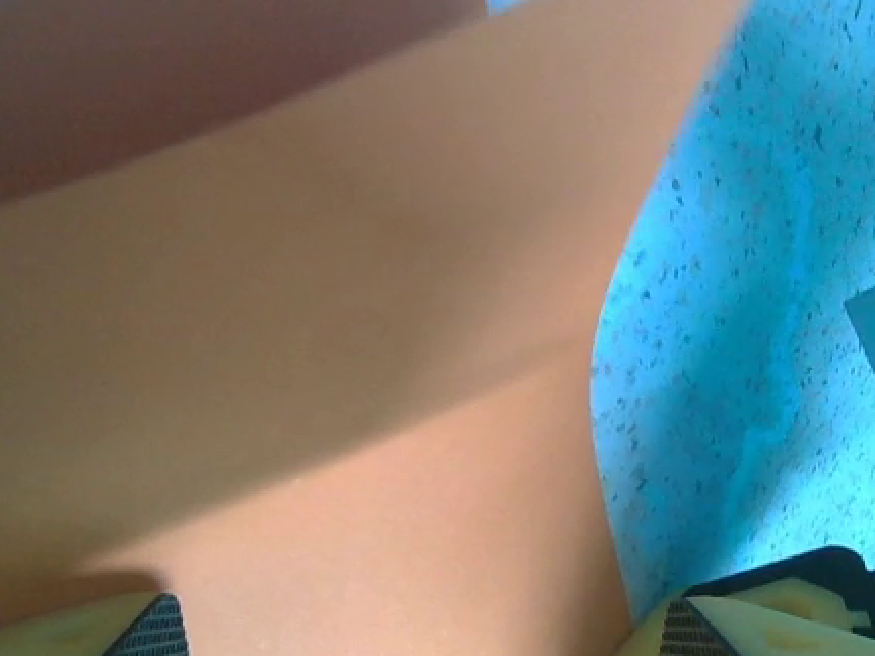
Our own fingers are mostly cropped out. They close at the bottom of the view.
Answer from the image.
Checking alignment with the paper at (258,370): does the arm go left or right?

left

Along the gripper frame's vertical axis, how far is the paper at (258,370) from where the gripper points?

up by 0.028 meters

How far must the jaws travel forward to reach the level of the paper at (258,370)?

0.012 meters

